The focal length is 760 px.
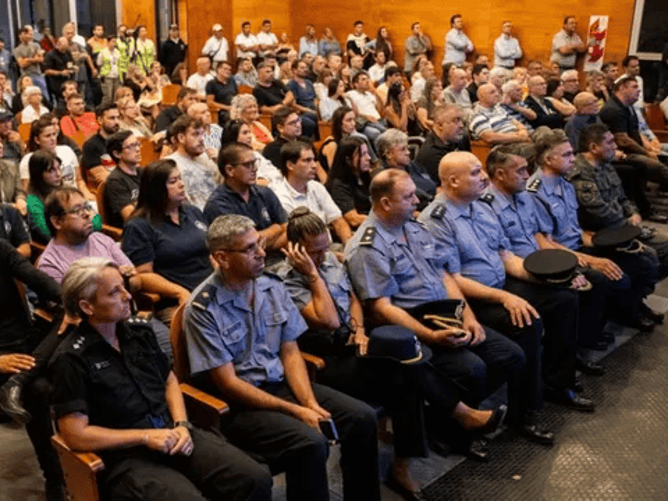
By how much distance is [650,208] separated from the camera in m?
6.38

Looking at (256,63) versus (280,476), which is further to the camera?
(256,63)

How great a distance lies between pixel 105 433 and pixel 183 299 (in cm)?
110

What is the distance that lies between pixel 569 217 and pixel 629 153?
8.70 feet

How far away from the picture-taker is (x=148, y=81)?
342 inches

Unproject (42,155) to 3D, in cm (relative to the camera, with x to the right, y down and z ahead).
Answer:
(-145, -47, 372)

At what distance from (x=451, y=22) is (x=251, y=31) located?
318 centimetres

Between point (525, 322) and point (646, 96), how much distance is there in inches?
331

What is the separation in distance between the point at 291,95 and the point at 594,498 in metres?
6.08

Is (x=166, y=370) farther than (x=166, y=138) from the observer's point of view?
No

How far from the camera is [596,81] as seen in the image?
811 cm

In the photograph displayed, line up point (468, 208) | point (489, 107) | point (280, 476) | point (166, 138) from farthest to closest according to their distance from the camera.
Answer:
point (489, 107)
point (166, 138)
point (468, 208)
point (280, 476)

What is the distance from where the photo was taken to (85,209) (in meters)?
3.06

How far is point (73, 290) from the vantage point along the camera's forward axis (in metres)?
2.16

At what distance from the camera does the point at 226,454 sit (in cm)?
221

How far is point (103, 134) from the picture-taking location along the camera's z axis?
194 inches

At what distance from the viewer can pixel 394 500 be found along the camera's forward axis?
8.99 feet

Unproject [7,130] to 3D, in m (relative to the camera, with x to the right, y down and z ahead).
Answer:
(-2.12, -0.78, 4.87)

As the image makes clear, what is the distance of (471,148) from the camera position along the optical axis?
6.50 m

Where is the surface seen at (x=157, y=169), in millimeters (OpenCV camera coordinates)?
(-756, -350, 3237)

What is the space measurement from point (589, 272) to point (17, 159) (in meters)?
3.58

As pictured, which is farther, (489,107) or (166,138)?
(489,107)

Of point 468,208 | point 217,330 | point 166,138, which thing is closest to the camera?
point 217,330
